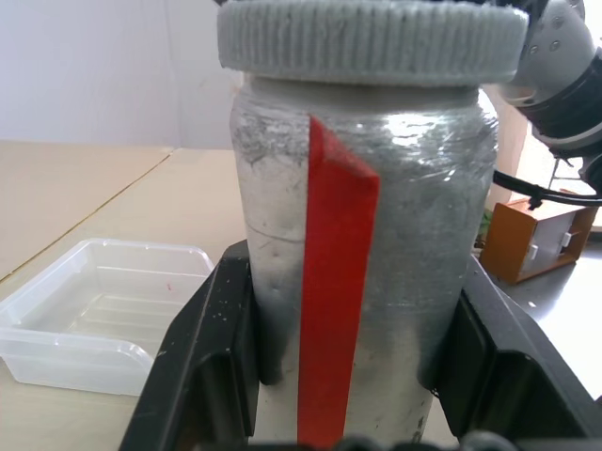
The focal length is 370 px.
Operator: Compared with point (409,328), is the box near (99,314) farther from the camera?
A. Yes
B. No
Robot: A
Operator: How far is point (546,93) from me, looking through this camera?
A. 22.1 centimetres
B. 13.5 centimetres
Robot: A
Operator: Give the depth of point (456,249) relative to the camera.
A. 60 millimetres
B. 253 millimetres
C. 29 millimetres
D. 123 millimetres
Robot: A
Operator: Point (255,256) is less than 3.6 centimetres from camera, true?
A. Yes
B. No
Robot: B
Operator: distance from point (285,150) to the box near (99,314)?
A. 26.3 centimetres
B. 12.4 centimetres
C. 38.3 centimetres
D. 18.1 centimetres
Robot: A
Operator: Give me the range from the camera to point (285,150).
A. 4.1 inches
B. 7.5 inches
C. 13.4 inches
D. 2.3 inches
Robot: D
